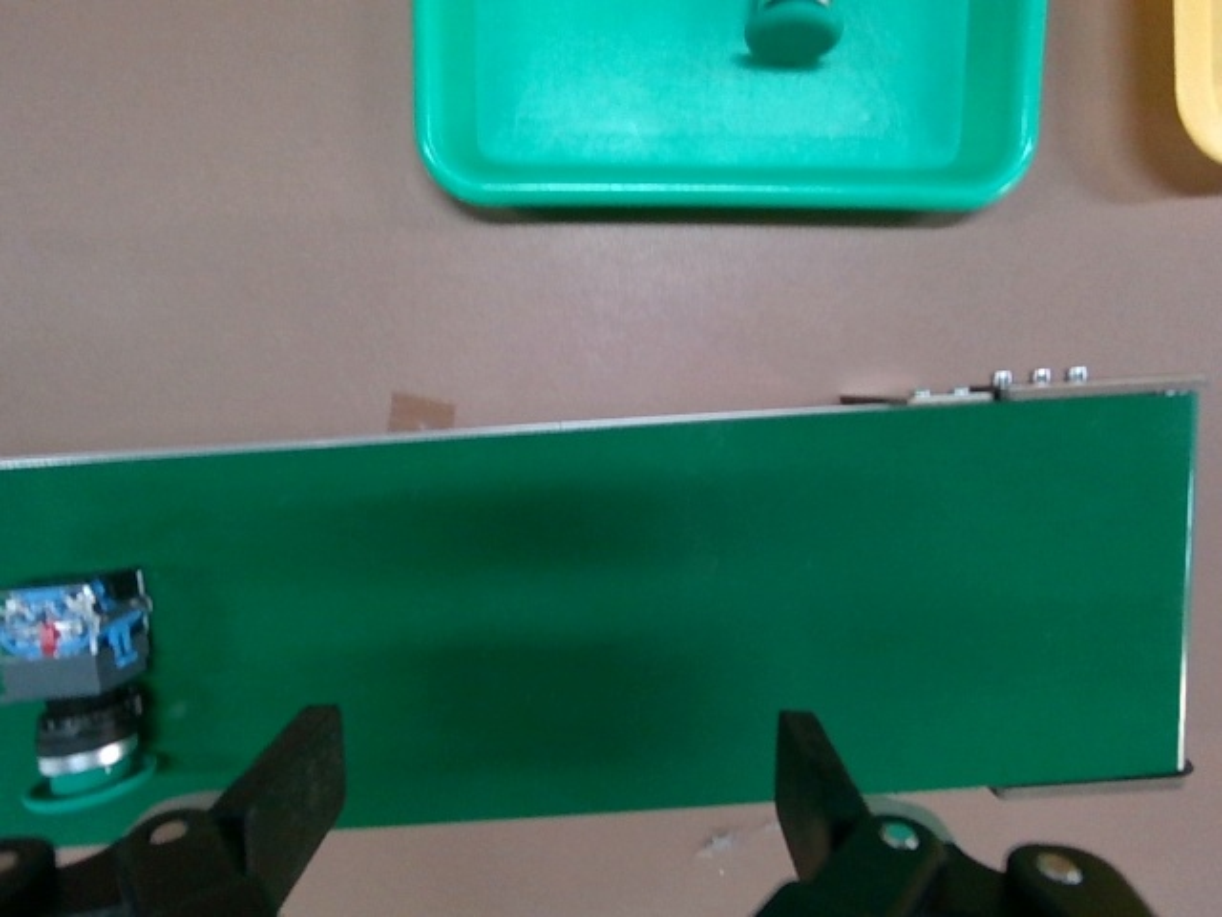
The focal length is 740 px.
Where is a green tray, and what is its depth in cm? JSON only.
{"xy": [548, 100], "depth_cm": 31.7}
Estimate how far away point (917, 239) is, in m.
0.327
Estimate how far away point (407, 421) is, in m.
0.335
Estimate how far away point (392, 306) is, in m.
0.328
